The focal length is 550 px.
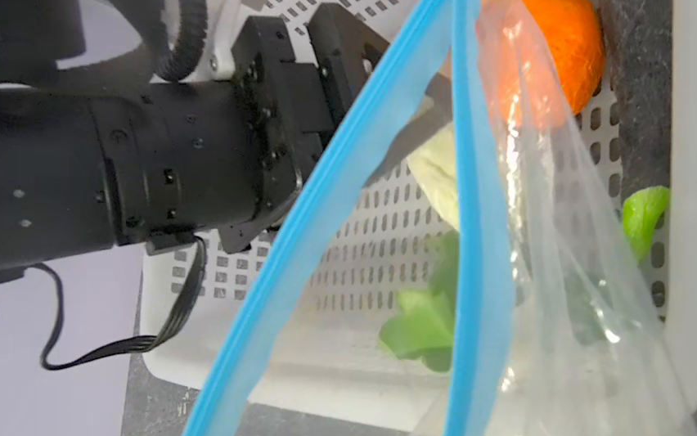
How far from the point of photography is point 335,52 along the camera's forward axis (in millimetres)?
216

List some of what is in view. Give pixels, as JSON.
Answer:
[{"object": "zipper", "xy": [469, 236]}]

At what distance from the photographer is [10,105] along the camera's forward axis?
0.193 metres

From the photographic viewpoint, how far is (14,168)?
188 mm

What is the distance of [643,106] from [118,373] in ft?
2.218

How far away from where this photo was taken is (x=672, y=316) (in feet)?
0.417

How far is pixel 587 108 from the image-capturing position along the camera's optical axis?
0.259 meters

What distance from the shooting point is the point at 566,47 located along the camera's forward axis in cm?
23.1

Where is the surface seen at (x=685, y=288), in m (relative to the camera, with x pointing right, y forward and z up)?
(0.083, 0.126, -0.016)

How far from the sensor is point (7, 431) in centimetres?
64.6

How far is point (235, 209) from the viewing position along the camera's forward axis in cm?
22.5

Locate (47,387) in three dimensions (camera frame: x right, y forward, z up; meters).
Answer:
(-0.346, 0.669, -0.189)
